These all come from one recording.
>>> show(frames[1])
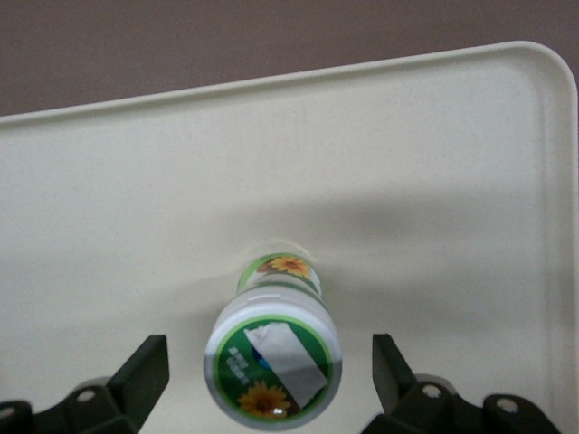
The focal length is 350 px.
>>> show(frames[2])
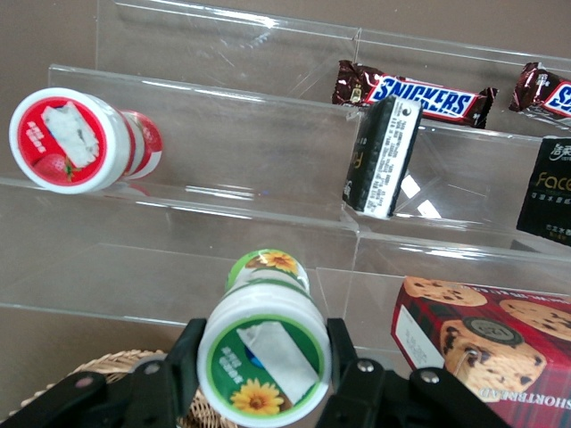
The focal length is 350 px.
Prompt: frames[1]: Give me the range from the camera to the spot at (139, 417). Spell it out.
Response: Eleven centimetres.

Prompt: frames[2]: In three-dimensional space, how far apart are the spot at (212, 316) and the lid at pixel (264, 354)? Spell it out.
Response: Three centimetres.

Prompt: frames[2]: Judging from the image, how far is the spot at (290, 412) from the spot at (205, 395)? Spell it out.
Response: Three centimetres.

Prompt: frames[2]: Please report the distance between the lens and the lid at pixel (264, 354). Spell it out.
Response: Thirteen centimetres.

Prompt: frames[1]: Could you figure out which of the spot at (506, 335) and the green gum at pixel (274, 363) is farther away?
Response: The spot at (506, 335).

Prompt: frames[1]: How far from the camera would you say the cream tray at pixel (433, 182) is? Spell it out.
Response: Twenty-one centimetres.

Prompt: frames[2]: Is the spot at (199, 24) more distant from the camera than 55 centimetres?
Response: No.

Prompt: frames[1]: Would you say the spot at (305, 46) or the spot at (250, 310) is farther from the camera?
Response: The spot at (305, 46).

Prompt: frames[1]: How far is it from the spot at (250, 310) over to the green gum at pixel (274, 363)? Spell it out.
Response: Two centimetres.

